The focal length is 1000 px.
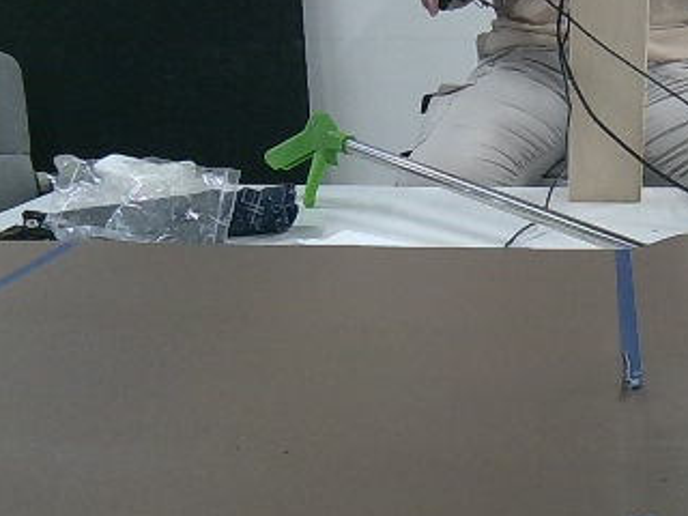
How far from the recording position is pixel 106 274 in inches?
27.30

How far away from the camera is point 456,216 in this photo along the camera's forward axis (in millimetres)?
1230

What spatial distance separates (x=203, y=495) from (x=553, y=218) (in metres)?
0.686

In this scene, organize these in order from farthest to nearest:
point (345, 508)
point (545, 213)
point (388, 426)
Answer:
point (545, 213), point (388, 426), point (345, 508)

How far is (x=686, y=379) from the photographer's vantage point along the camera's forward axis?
1.498 ft

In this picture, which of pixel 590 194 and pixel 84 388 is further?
pixel 590 194

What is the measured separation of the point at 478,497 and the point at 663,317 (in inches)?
8.74

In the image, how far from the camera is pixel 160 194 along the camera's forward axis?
1038mm

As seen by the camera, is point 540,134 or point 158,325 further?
point 540,134

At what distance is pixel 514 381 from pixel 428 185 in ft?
3.267

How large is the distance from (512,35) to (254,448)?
4.733 ft

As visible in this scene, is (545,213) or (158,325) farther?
(545,213)

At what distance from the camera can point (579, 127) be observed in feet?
4.091

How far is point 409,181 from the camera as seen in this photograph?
1.460 meters

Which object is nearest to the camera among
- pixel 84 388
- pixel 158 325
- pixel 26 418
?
pixel 26 418

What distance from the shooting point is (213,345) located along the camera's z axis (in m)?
0.547

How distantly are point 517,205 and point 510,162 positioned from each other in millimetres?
493

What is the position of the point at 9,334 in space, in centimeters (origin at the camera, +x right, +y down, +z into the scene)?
(-18.4, 4.4, 58.5)

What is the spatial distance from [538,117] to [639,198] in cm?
37.8

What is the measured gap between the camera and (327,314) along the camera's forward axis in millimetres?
582

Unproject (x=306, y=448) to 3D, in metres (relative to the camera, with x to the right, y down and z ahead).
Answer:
(-0.016, 0.080, 0.419)

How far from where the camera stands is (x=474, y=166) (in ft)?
4.861

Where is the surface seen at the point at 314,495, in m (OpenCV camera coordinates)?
(-0.011, 0.091, 0.380)
